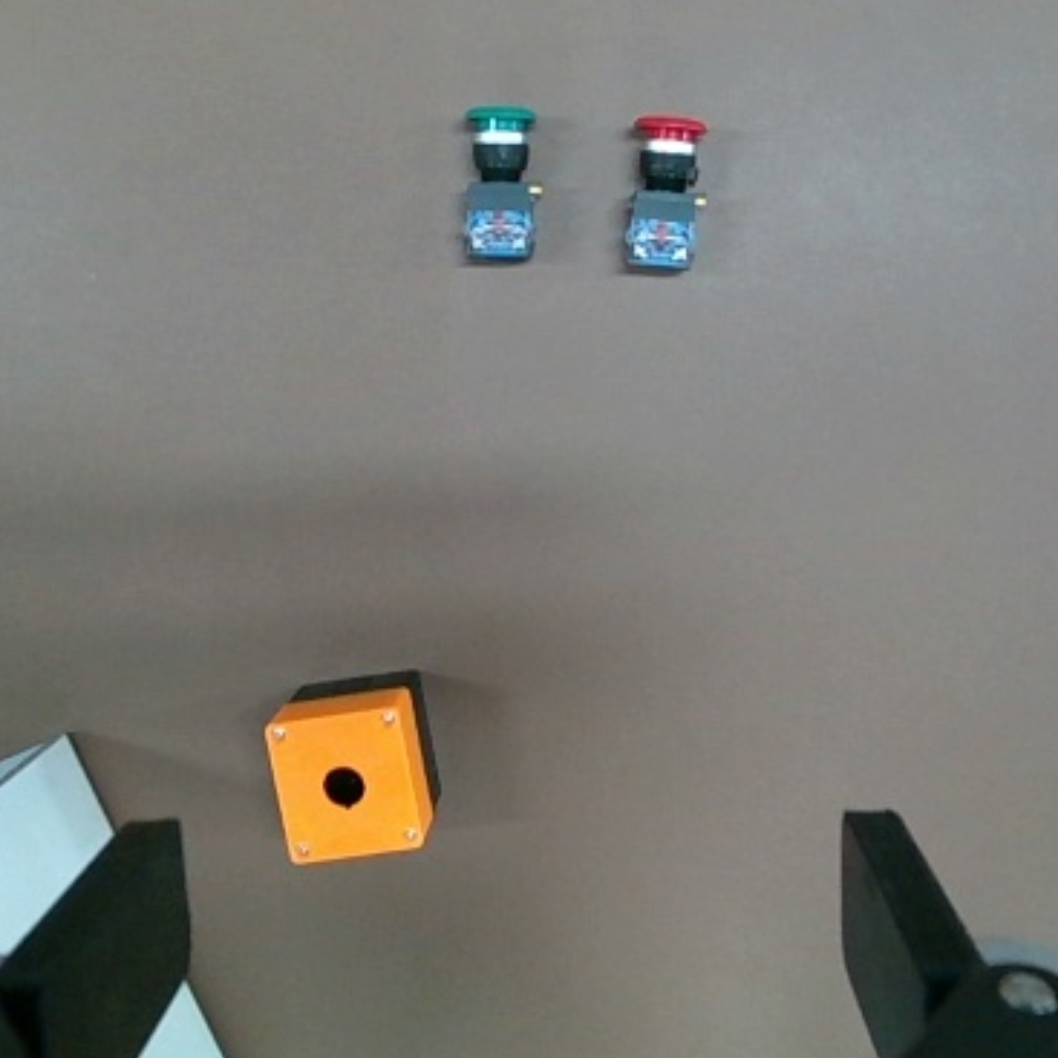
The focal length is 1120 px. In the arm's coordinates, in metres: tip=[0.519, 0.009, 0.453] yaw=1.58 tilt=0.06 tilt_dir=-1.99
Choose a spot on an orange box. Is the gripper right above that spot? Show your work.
Orange box: at (347, 742)
Going straight down, the gripper lands at: (610, 460)
Error right in the image ~ -0.137 m
Error up in the image ~ -0.140 m
Image right, in the arm's axes = (cos(yaw), sin(yaw)) = (cos(1.58), sin(1.58)) = (-0.009, 1.000)
Image up, in the arm's axes = (-sin(yaw), cos(yaw)) = (-1.000, -0.009)
Move = error right * image right + error up * image up = -0.137 * (-0.009, 1.000) + (-0.140) * (-1.000, -0.009) = (0.141, -0.136) m
Goal = tip + move = (0.519, 0.009) + (0.141, -0.136) = (0.660, -0.127) m
Length of the move = sqrt(0.141**2 + (-0.136)**2) = 0.196 m
Lined up (within 0.02 m)? 0.196 >= 0.02, so no
